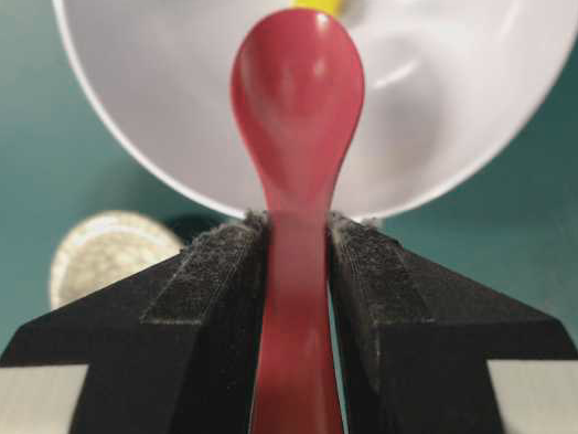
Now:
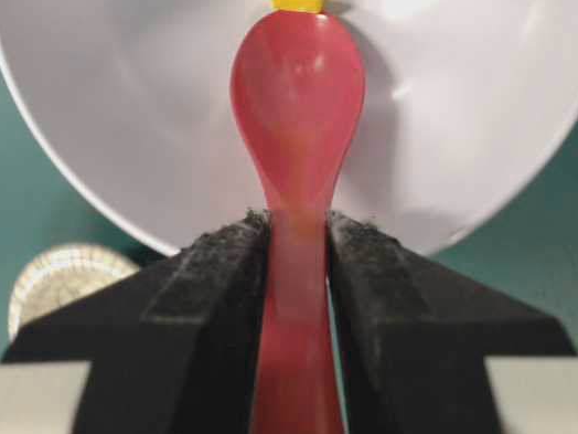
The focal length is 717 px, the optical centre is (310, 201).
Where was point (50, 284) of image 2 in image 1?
[90, 248]
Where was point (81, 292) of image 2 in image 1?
[116, 259]
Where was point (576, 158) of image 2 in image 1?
[560, 140]
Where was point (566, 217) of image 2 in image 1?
[552, 192]
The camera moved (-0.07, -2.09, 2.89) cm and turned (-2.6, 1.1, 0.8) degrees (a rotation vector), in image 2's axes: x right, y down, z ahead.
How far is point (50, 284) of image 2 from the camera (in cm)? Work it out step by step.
Same point in image 1: (90, 248)
Lens distortion: small
Without the rotation = (90, 248) rotated by (2.6, -1.1, -0.8) degrees = (76, 219)
Shift in y = 219 − 284 = -65 px
Pixels from centre = 219 − 201 = 18 px
Depth = (focal length × move down − pixels from centre × move ahead) / shift = (717 × (-2.09) − 18 × 2.89) / (-65) = (-1498.53 − 52.02) / (-65) = -1550.55 / (-65) = 23.9 cm
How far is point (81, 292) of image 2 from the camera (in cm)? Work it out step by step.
Same point in image 1: (116, 259)
Lens distortion: small
Without the rotation = (116, 259) rotated by (2.6, -1.1, -0.8) degrees = (102, 229)
Shift in y = 229 − 292 = -63 px
Pixels from centre = 229 − 201 = 28 px
Depth = (focal length × move down − pixels from centre × move ahead) / shift = (717 × (-2.09) − 28 × 2.89) / (-63) = (-1498.53 − 80.92) / (-63) = -1579.45 / (-63) = 25.1 cm
